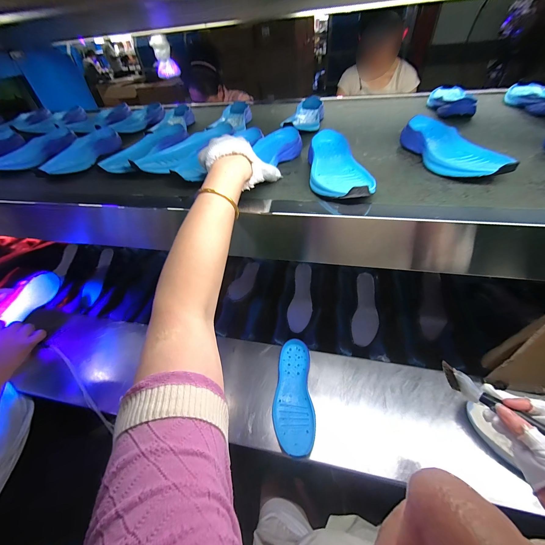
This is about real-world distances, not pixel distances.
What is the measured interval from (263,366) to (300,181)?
464 millimetres

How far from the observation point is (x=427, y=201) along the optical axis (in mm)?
371

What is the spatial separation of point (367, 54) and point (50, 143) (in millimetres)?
1361

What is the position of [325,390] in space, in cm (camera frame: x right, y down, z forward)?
(12.8, 28.5, 58.8)

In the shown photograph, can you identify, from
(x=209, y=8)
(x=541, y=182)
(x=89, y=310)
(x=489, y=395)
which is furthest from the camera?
(x=209, y=8)

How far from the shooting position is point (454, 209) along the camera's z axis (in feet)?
1.147

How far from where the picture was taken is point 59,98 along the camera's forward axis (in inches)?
48.73

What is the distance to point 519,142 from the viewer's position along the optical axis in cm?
51.1

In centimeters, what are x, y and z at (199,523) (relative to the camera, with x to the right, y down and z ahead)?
(-3.9, 13.5, 13.1)

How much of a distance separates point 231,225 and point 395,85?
1.444 m

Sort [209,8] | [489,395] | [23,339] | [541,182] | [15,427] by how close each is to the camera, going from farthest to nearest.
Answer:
[209,8]
[15,427]
[23,339]
[541,182]
[489,395]

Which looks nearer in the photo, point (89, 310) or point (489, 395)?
point (489, 395)

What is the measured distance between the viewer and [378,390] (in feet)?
1.897

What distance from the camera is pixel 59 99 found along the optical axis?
1237mm

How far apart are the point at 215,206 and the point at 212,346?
0.162 meters

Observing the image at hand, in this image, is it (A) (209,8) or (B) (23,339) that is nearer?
(B) (23,339)

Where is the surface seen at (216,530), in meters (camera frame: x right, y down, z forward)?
(-0.031, 0.142, 0.135)

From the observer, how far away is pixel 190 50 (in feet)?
3.747

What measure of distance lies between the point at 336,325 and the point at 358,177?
0.483 m

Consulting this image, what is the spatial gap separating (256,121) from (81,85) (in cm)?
118.7

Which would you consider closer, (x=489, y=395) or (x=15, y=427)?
(x=489, y=395)

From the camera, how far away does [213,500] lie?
0.148 m

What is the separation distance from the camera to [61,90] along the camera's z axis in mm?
1233
